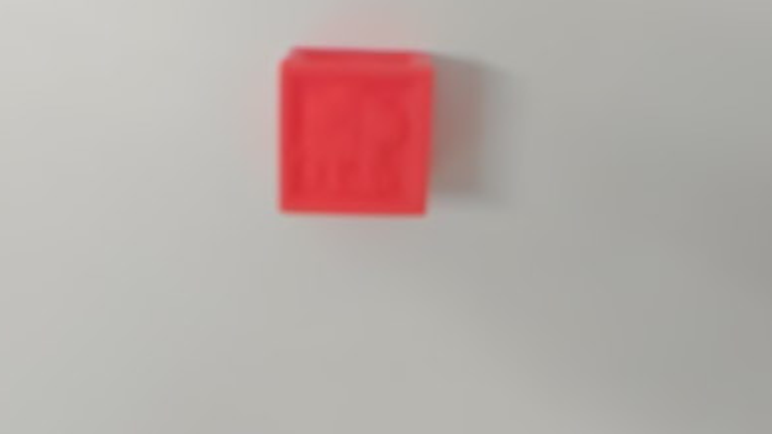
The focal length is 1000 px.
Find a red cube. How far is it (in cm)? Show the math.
Location: (355, 108)
Opposite edges: (282, 131), (430, 131)
Size in the image = 430 - 282 = 148 px
Real size ~ 5.3 cm
Distance = focal length * real size / size in the image = 1000 * 5.3 / 148 = 35.8 cm
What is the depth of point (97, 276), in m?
0.42
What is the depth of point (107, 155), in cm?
40.7
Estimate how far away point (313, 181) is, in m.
0.36
